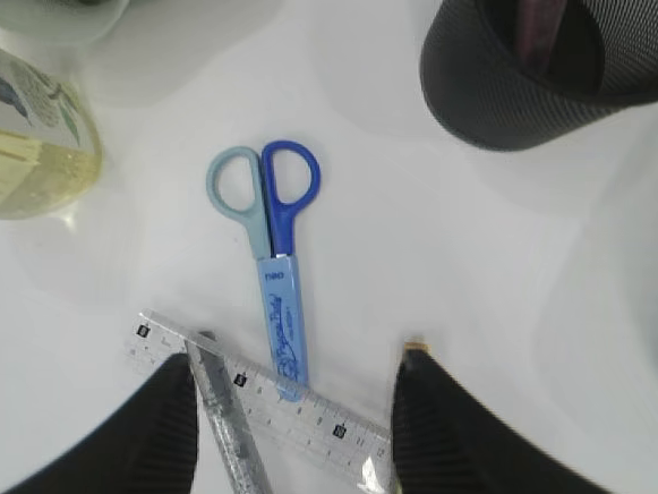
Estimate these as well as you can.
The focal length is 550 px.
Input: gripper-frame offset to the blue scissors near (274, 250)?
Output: 0.6 cm to the left, then 3.5 cm down, then 13.8 cm forward
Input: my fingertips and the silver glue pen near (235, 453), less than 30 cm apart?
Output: yep
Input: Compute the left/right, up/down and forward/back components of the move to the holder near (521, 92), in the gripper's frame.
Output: 7.5 cm to the right, then 4.5 cm up, then 8.3 cm forward
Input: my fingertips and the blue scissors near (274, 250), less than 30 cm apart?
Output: yep
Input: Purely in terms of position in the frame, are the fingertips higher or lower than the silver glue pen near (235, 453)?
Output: higher
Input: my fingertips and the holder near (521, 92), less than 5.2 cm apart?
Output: nope
